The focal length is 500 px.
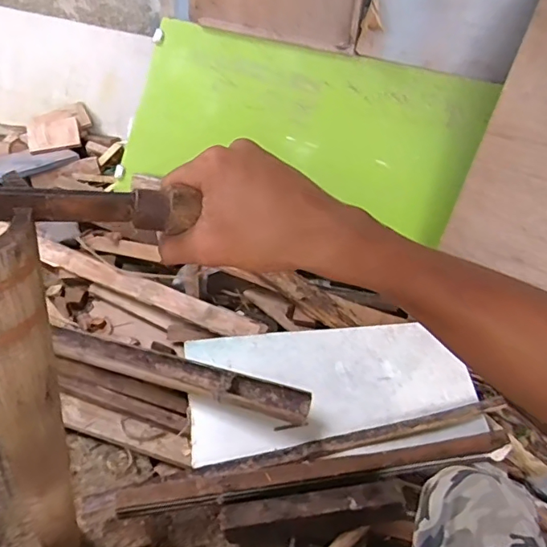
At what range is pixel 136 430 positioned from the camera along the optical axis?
1.068m

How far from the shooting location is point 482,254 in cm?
116.7

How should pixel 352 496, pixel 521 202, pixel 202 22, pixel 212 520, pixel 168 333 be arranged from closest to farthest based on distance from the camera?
1. pixel 352 496
2. pixel 212 520
3. pixel 521 202
4. pixel 168 333
5. pixel 202 22

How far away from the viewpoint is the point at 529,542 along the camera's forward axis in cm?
52.0

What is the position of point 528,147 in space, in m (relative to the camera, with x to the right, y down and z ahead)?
(0.549, -0.271, 1.050)

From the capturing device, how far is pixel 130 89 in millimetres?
1665

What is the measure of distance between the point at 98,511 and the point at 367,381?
1.905ft

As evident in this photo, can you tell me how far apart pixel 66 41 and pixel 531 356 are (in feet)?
6.116

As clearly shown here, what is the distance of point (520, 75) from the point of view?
998 mm

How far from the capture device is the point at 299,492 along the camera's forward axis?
0.952m

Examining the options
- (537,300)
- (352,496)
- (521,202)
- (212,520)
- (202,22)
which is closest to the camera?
(537,300)

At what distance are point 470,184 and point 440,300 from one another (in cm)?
92.9

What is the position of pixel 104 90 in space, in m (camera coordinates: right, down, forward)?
(-0.576, -0.627, 1.706)

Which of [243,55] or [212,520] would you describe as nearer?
[212,520]

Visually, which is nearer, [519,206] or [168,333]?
[519,206]

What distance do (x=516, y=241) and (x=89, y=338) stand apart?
3.247ft

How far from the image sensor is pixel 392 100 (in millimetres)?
1255

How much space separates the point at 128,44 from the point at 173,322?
3.152 feet

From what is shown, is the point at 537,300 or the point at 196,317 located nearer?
the point at 537,300

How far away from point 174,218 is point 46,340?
0.152m

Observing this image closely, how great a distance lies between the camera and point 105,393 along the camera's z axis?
43.70 inches

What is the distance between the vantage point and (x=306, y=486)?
3.123ft

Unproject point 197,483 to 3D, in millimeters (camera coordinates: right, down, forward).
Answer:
(-134, 369, 912)
